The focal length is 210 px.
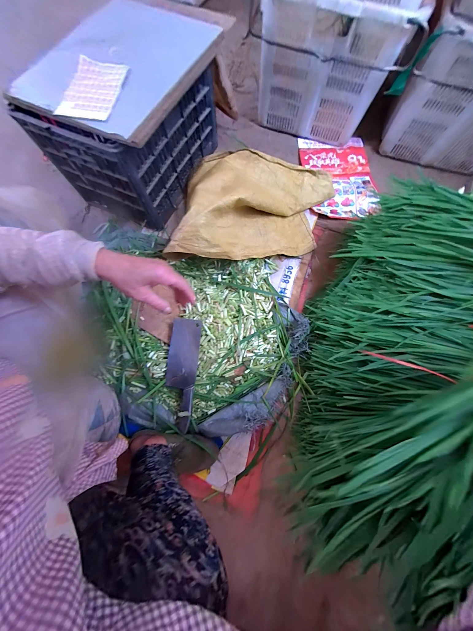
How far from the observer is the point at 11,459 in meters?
0.187

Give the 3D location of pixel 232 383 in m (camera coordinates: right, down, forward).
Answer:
(-0.010, 0.198, 0.596)

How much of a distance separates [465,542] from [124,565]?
0.341 meters

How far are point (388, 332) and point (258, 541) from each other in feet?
2.038

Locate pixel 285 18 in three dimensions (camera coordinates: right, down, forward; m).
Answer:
(0.137, -0.830, 0.574)

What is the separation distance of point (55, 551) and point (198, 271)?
0.601 metres

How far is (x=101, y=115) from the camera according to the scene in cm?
45.4

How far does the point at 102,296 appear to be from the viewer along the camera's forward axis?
0.670 metres

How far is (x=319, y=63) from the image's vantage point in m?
0.626

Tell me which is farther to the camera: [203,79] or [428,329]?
[203,79]

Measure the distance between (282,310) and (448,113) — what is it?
810mm

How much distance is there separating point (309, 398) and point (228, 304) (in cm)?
35.9

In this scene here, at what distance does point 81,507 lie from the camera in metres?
0.276

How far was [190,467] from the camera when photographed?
539mm

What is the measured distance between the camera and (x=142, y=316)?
62.8 cm

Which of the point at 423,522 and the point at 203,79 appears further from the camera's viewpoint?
the point at 203,79

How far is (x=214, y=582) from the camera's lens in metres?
0.211

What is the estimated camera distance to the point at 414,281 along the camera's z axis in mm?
495

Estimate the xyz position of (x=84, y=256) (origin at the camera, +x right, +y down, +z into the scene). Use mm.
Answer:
(-205, -80, 277)

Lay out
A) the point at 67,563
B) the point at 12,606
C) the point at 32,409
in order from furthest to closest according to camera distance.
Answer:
the point at 32,409, the point at 67,563, the point at 12,606

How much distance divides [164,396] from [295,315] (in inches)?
18.30

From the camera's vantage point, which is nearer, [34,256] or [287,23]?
[34,256]

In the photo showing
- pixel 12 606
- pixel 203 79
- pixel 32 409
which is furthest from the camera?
pixel 203 79
